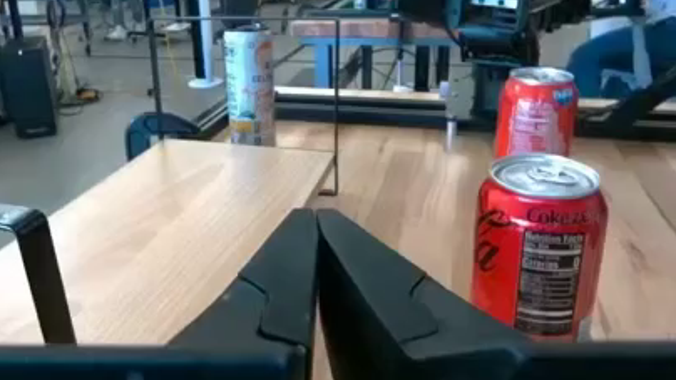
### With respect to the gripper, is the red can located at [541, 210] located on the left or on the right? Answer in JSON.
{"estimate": "right"}

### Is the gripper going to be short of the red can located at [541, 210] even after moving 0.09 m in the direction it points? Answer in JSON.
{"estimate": true}

